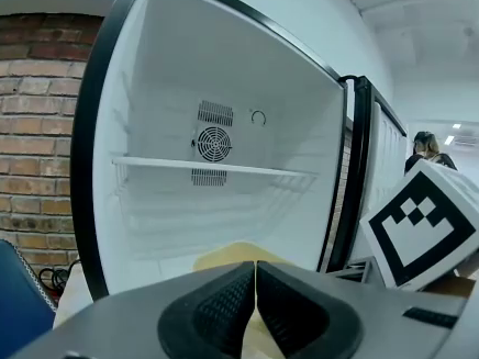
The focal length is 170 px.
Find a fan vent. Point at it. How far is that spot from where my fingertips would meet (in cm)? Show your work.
Where the fingertips would meet: at (263, 253), depth ≈ 11.0 cm
Fan vent: at (213, 145), depth ≈ 37.9 cm
Forward = object depth - fingertip depth = 37.9 - 11.0 = 26.9 cm
Right of the fingertips ≈ -9.9 cm
Down from the fingertips ≈ -12.9 cm
Total distance = √(forward² + right² + down²) = √(26.9² + (-9.9)² + (-12.9)²) = 31.4 cm
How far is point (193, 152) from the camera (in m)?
0.363
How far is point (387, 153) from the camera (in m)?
0.398
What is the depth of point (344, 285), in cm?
6.9
